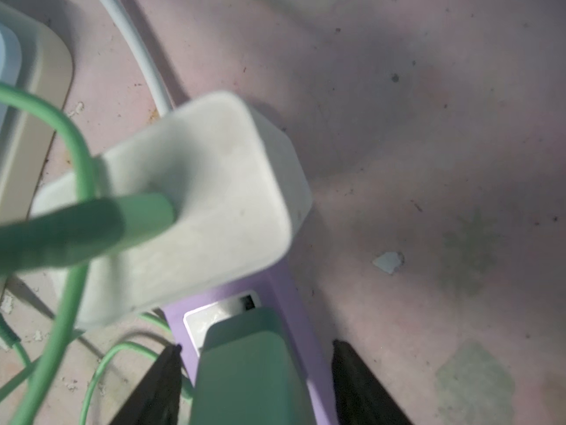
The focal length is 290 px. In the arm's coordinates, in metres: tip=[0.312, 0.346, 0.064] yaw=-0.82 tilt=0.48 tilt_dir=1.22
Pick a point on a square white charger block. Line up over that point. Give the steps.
Square white charger block: pixel (212, 157)
Spot straight below the gripper: (251, 356)
Gap right in the image ~ -0.001 m
Gap up in the image ~ 0.058 m
Image right, in the arm's axes = (cos(yaw), sin(yaw)) = (cos(-0.82), sin(-0.82)) = (0.682, -0.731)
Image up, in the arm's axes = (-sin(yaw), cos(yaw)) = (0.731, 0.682)
Move = gap right * image right + gap up * image up = -0.001 * (0.682, -0.731) + 0.058 * (0.731, 0.682) = (0.042, 0.040) m
Target = tip + move = (0.312, 0.346) + (0.042, 0.040) = (0.354, 0.386) m
Length of the move = sqrt(0.042**2 + 0.040**2) = 0.058 m
Lined up before moving (within 0.02 m)? 0.058 >= 0.02, so no
